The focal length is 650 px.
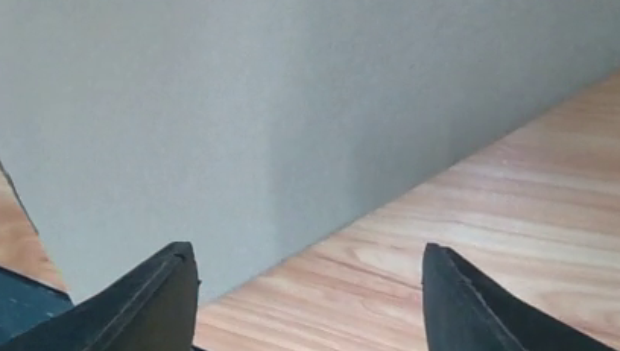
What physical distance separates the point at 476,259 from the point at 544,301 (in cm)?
2.7

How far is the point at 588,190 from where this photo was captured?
0.202m

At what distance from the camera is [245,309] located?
0.989ft

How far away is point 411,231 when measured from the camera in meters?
0.241

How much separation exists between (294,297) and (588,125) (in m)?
0.143

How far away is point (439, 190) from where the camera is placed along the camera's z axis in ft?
0.757

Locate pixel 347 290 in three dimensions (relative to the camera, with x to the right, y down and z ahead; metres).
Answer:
(0.015, 0.047, 0.266)

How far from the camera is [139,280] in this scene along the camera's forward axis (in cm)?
11.7

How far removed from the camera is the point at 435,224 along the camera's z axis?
0.771ft

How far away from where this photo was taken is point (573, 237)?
208mm

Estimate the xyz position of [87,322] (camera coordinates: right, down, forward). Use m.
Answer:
(-0.033, 0.022, 0.095)

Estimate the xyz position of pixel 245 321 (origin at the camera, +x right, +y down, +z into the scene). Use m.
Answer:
(-0.030, 0.068, 0.304)

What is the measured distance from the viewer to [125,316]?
0.097 meters

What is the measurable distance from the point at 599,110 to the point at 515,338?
0.127 metres

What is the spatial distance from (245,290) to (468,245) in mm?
114

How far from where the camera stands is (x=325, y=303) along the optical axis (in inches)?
10.78

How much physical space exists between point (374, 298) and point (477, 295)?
15.6 cm
